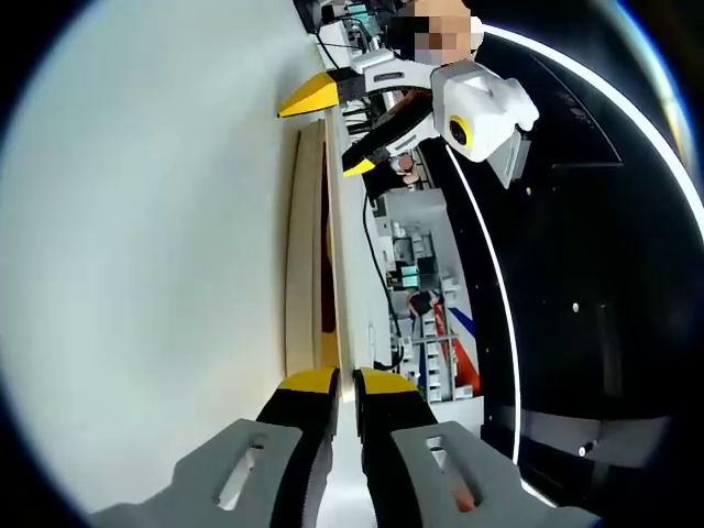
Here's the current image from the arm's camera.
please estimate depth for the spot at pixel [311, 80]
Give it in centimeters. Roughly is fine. approximately 13 centimeters
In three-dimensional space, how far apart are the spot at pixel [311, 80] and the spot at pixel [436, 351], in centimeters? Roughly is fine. approximately 490 centimeters
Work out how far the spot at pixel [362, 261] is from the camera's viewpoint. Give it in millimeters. approximately 465 millimeters
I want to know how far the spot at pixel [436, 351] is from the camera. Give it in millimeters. approximately 4256 millimeters
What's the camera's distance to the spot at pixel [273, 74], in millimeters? approximately 137 millimeters
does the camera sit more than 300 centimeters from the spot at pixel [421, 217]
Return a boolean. true
